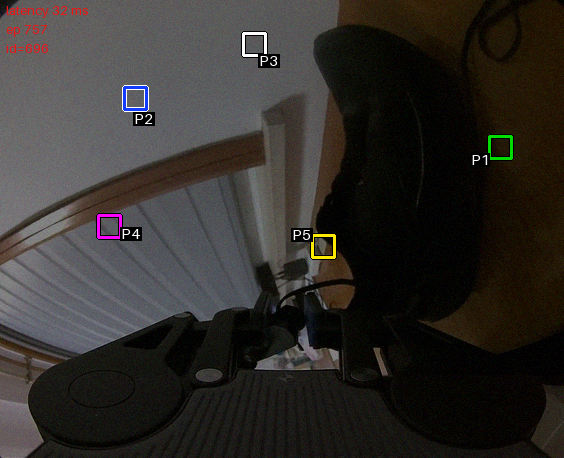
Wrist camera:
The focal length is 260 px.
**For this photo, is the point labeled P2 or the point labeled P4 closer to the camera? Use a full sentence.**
Of the point labeled P2 and the point labeled P4, nearest the camera position is the point labeled P2.

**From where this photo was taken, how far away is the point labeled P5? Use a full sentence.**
The point labeled P5 is at a depth of 66.8 cm.

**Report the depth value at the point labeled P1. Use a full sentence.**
From the viewpoint of this photo, the point labeled P1 is 14.5 cm away.

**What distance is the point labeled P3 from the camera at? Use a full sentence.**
The scene depth at the point labeled P3 is 26.7 cm.

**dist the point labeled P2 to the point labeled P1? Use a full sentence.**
The segment joining the point labeled P2 and the point labeled P1 has a length of 39.9 cm.

